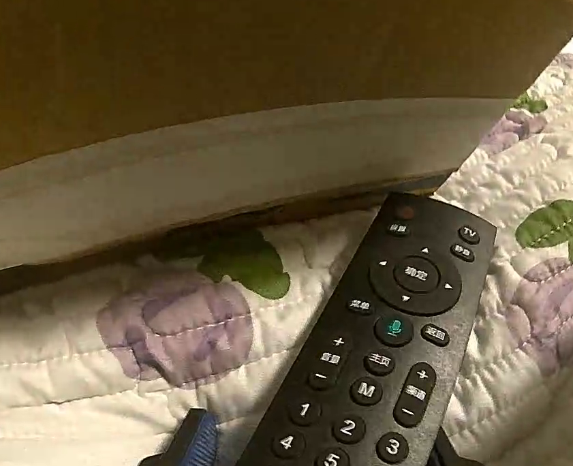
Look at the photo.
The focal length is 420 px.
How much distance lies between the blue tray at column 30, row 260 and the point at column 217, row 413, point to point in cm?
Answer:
I can't answer that: there isn't a blue tray in the photo.
